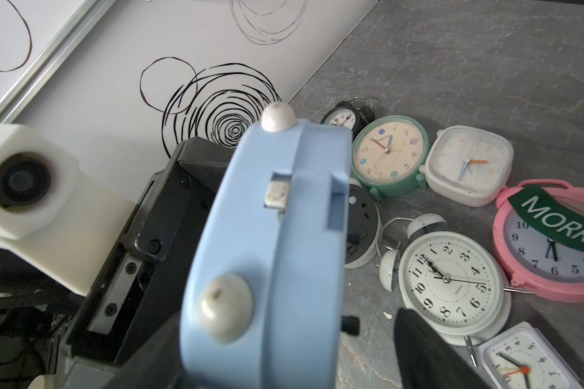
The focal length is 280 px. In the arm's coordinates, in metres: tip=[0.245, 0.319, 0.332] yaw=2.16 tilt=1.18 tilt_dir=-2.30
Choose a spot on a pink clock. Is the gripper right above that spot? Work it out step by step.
Pink clock: at (546, 267)
Spot straight below the gripper: (441, 369)
Offset right in the image ≈ 0.129 m
Offset up in the image ≈ 0.079 m
Image right, in the arm's axes = (cos(yaw), sin(yaw)) = (cos(2.16), sin(2.16)) = (-0.556, 0.831)
Image up, in the arm's axes = (-sin(yaw), cos(yaw)) = (-0.831, -0.556)
Move = offset right · image right + offset up · image up = 0.129 · (-0.556, 0.831) + 0.079 · (-0.831, -0.556) = (-0.137, 0.063) m
Target = tip + move = (0.245, 0.319) + (-0.137, 0.063) = (0.108, 0.382) m
Length of the move = √((-0.137)² + 0.063²) = 0.151 m
Lined up (within 0.02 m)? 0.151 ≥ 0.02, so no
